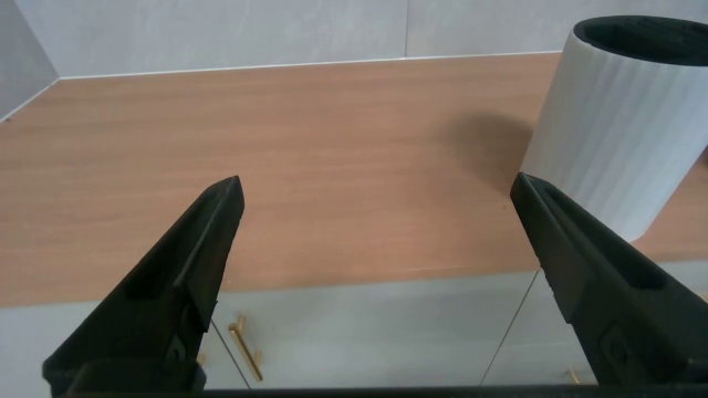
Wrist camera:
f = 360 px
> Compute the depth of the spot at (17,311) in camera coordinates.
Approximately 36.4cm.
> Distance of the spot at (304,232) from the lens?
Approximately 42.6cm.
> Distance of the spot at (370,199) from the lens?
Approximately 46.9cm.
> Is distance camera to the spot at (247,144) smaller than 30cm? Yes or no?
No.
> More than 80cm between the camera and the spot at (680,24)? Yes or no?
No.
